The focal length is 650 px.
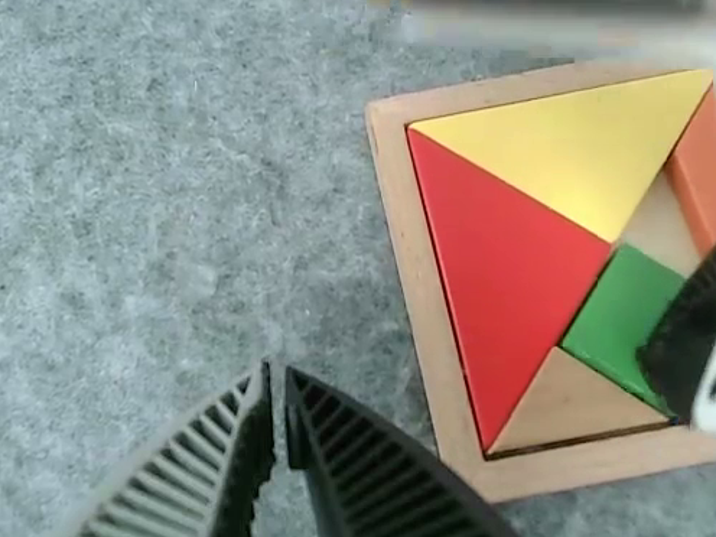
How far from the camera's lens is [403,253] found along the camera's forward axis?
17.3 cm

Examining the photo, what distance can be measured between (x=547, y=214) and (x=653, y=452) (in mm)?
65

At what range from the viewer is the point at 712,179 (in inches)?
6.90

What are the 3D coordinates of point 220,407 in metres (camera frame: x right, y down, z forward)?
(-0.024, 0.024, 0.111)

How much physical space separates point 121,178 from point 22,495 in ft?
0.28

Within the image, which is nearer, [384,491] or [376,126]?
[384,491]

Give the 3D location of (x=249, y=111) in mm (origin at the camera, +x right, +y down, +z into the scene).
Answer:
(-31, -44, 185)

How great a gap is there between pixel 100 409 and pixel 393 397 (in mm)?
74

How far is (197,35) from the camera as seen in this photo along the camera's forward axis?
0.19 m

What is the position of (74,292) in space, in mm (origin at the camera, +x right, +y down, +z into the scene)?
(-75, 6, 170)

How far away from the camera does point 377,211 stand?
0.589ft

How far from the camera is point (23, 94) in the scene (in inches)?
7.25

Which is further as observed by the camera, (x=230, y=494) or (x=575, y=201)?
(x=575, y=201)

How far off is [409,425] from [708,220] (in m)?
0.09

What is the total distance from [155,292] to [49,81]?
70 mm

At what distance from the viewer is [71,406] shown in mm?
160

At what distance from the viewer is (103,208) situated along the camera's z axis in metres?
0.18

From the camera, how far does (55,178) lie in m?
0.18

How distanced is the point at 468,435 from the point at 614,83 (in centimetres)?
10.3

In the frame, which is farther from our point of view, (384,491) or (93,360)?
(93,360)

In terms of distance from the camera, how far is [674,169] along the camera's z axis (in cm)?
17.8
